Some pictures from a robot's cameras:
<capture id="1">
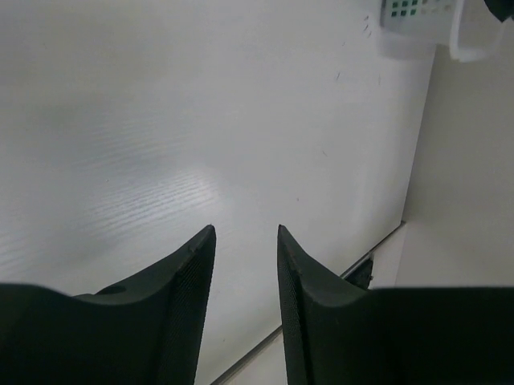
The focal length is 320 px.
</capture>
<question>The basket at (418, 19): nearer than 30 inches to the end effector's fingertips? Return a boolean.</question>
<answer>True</answer>
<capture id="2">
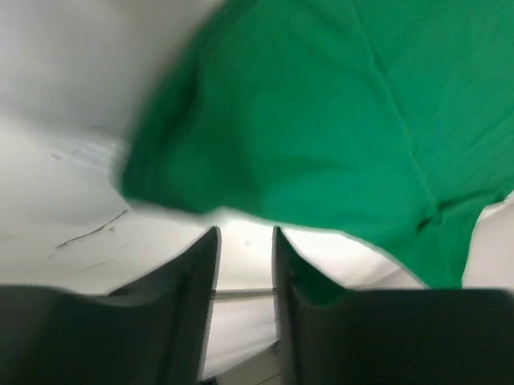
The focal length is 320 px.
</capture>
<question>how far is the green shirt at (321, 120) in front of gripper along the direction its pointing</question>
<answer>Around 2.0 inches</answer>
